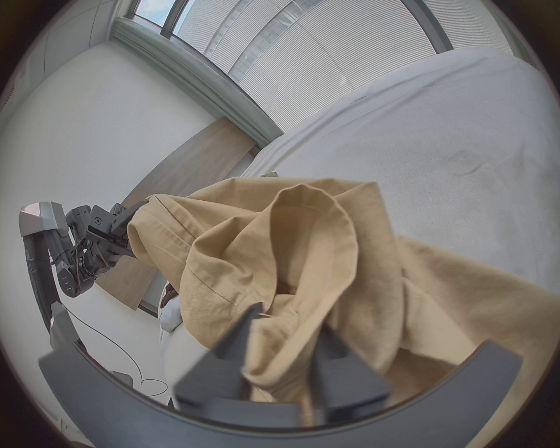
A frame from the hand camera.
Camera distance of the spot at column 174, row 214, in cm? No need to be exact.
15 centimetres
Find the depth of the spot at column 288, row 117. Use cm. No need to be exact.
106 centimetres
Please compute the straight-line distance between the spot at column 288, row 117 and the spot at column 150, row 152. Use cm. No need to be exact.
105 centimetres
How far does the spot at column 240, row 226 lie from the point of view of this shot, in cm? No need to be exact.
12 centimetres
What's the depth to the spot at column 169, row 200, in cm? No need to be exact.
16 centimetres
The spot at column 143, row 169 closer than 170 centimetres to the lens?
yes
